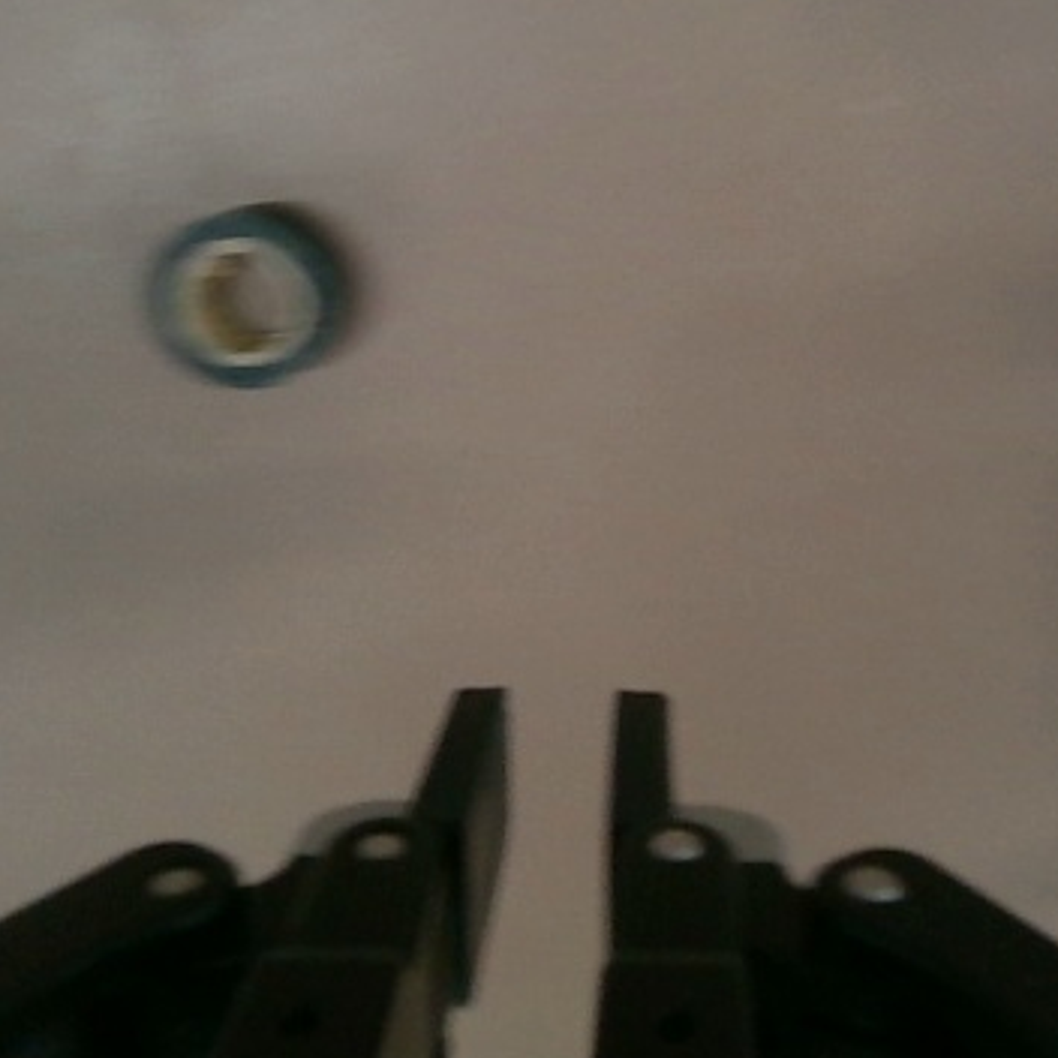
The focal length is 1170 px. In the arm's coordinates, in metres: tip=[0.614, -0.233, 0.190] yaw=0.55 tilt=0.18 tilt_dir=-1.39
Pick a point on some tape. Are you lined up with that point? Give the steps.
Tape: pixel (247, 296)
Going straight down, the gripper lands at: (636, 419)
Offset right in the image ≈ -0.115 m
Offset up in the image ≈ 0.039 m
Image right, in the arm's axes = (cos(yaw), sin(yaw)) = (cos(0.55), sin(0.55)) = (0.853, 0.523)
Image up, in the arm's axes = (-sin(yaw), cos(yaw)) = (-0.523, 0.853)
Move = offset right * image right + offset up * image up = -0.115 * (0.853, 0.523) + 0.039 * (-0.523, 0.853) = (-0.118, -0.027) m
Goal = tip + move = (0.614, -0.233) + (-0.118, -0.027) = (0.496, -0.260) m
Distance to move = sqrt((-0.118)^2 + (-0.027)^2) = 0.121 m
Lined up (within 0.02 m)? 0.121 >= 0.02, so no
